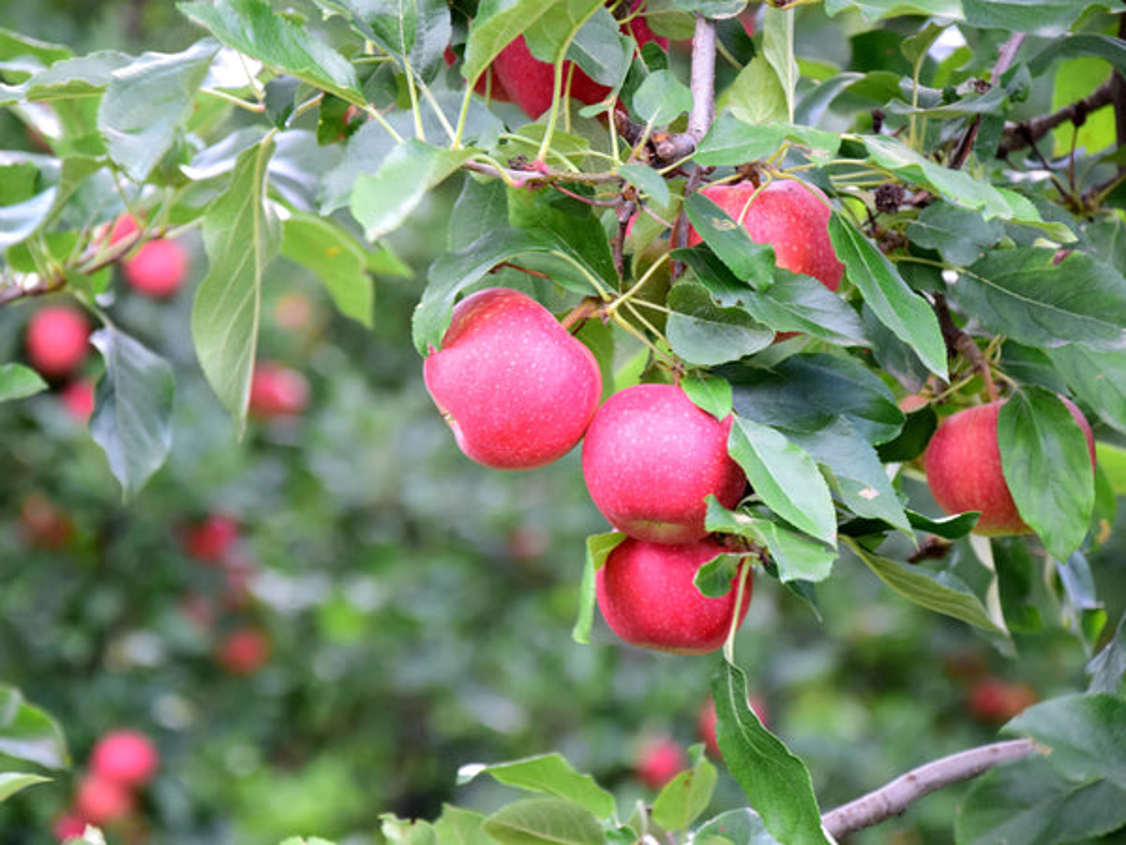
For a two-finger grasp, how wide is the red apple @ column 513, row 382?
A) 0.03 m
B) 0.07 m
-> B
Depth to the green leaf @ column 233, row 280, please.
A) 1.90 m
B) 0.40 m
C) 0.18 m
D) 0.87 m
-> D
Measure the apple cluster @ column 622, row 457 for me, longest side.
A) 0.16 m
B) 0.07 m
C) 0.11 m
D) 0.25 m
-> A
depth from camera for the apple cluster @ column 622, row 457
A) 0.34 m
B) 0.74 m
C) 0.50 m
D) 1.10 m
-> B
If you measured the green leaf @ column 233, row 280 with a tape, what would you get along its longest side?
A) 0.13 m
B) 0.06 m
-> A
